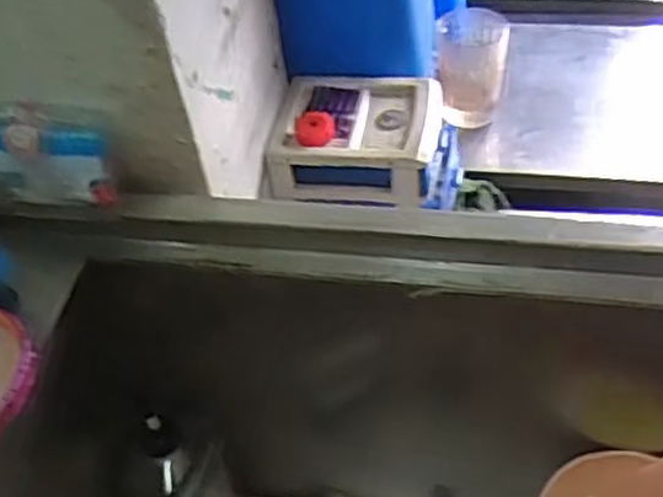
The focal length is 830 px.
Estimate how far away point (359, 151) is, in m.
0.823
